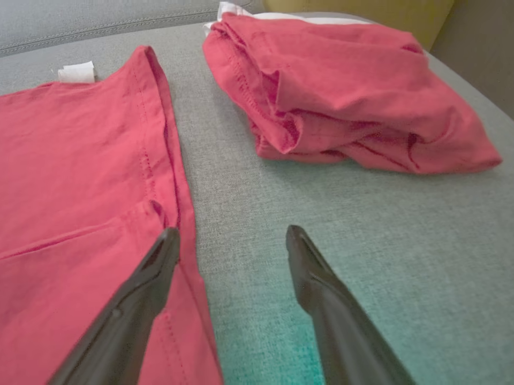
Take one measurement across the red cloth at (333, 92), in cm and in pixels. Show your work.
Physical size ≈ 14.8 cm
Endpoints: (217, 82), (468, 105)
Size in the image = √((468 − 217)² + (105 − 82)²) = 252 px
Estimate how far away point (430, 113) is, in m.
0.13
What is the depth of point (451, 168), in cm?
14.7
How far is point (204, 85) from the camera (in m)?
0.20
